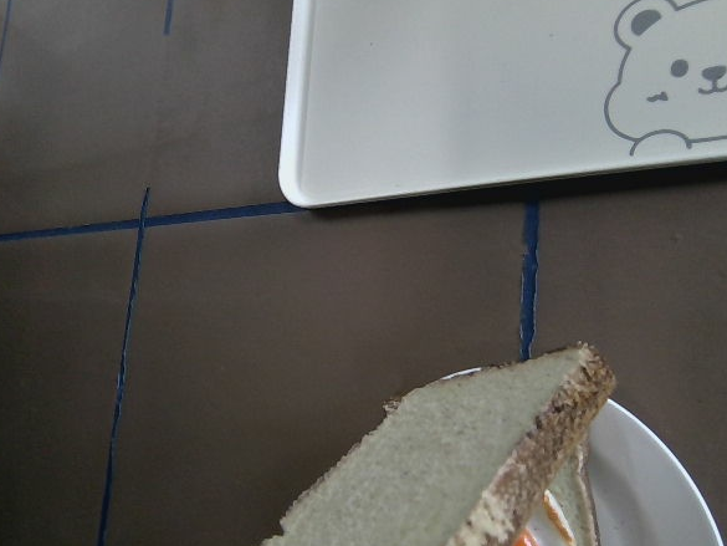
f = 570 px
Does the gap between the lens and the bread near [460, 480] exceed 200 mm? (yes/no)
no
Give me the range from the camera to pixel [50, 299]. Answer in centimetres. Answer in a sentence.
Measured from the camera, pixel [50, 299] is 66.6 cm away.
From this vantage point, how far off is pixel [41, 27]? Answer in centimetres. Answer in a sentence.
Pixel [41, 27] sits 79.4 cm from the camera.
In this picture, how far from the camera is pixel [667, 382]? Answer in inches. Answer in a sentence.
Looking through the camera, pixel [667, 382] is about 12.0 in away.
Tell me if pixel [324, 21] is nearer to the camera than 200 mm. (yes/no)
no
